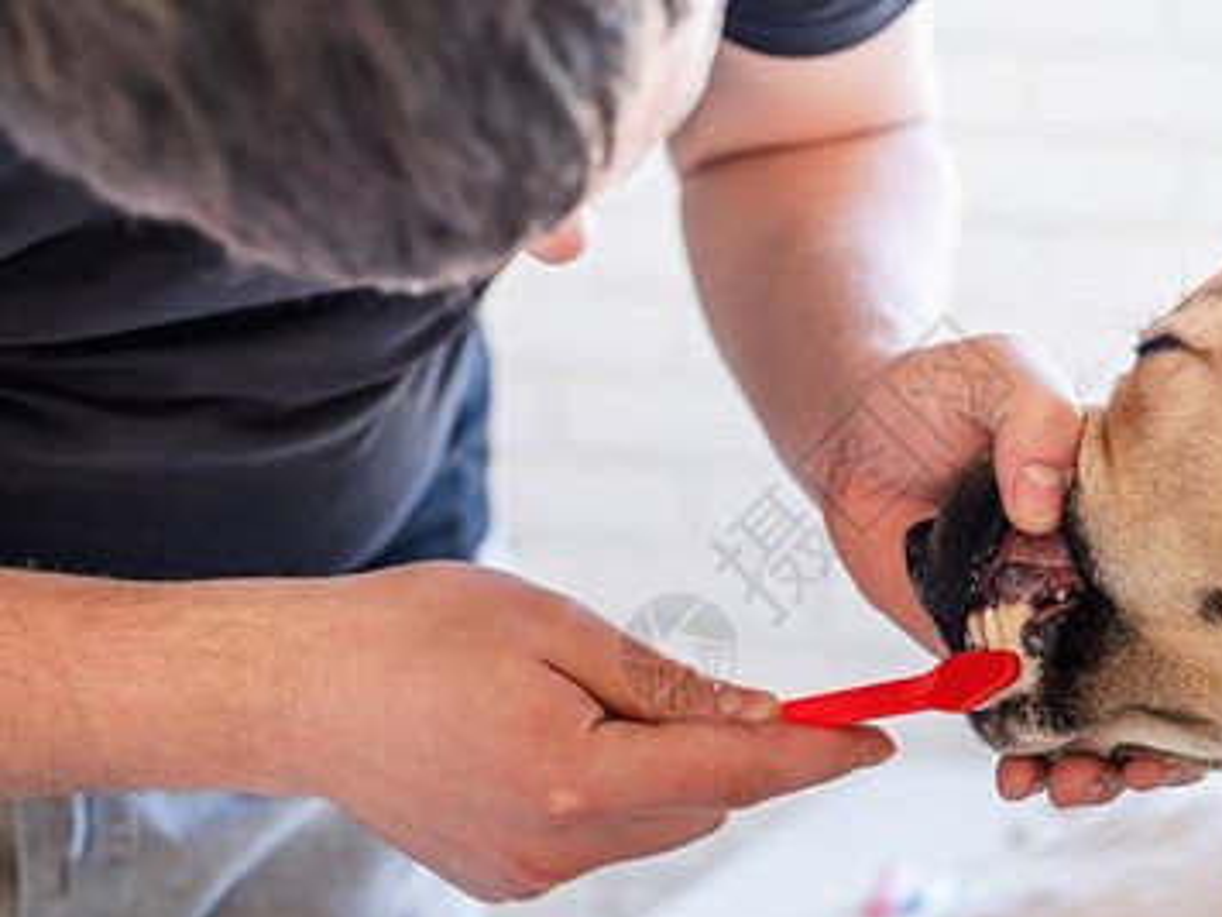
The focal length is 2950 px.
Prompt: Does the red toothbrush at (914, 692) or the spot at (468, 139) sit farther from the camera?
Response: The red toothbrush at (914, 692)

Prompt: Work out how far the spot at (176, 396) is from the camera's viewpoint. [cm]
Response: 106.5 cm

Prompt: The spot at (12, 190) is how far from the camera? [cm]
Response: 96.3 cm

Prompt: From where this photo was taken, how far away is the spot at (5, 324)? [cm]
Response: 100.7 cm

